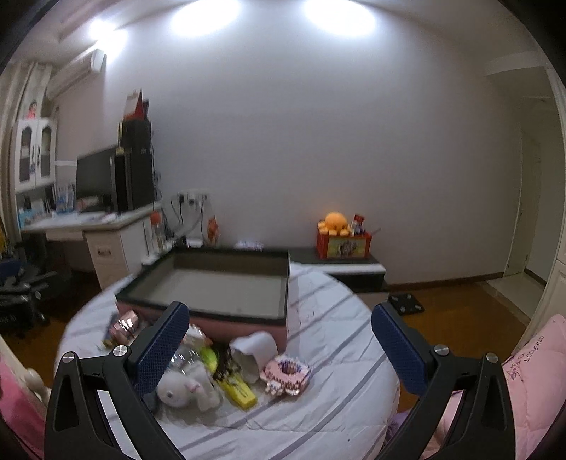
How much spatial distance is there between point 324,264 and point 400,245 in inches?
29.73

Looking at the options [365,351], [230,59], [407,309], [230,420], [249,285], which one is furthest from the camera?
[407,309]

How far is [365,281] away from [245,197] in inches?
35.85

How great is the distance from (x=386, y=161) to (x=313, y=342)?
144.0cm

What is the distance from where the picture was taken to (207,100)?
1153 mm

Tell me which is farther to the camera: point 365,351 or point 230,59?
point 230,59

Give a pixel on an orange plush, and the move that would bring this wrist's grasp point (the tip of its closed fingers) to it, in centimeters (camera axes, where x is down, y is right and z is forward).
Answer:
(336, 223), offset (-14.8, 33.9, 112.7)

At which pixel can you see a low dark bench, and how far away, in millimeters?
(350, 265), 1233 millimeters

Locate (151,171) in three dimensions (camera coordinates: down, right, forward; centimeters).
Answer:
(-48.5, -86.5, 124.6)

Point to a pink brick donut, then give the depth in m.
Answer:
[287,375], 0.207 m

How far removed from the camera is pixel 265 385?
212mm

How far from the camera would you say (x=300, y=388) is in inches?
7.77

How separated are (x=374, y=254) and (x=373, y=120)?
0.982 metres

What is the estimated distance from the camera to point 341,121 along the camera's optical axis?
1.234 meters

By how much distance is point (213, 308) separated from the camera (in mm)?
350

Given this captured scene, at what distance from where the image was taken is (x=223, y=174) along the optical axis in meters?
1.326

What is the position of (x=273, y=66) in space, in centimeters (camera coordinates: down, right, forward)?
(-115.7, -3.7, 109.4)

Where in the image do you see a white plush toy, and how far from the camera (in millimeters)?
(188, 387), 163 millimeters

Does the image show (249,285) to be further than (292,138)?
No

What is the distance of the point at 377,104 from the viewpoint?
46.71 inches

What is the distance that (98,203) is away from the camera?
1226 mm
